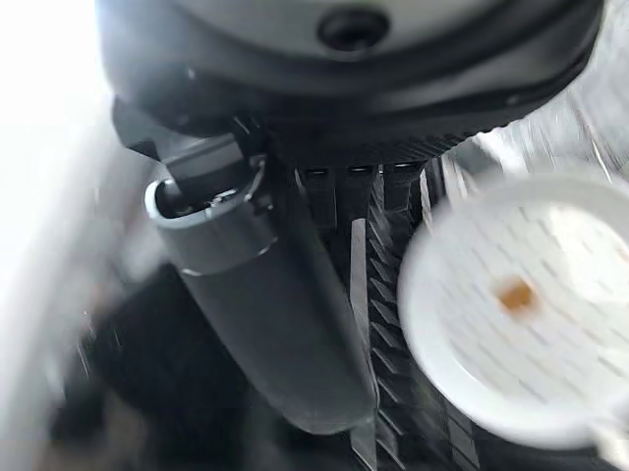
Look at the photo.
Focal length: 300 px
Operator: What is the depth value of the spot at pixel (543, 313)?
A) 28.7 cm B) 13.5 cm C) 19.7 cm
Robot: A
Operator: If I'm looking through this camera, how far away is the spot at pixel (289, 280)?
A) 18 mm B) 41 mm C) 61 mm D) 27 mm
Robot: C
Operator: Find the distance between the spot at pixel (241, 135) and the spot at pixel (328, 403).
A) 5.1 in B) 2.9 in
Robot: B
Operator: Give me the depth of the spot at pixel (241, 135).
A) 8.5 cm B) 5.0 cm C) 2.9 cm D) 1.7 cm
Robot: B
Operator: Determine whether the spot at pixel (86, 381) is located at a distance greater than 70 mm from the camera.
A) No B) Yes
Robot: B
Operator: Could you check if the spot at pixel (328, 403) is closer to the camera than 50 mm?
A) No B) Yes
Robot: A
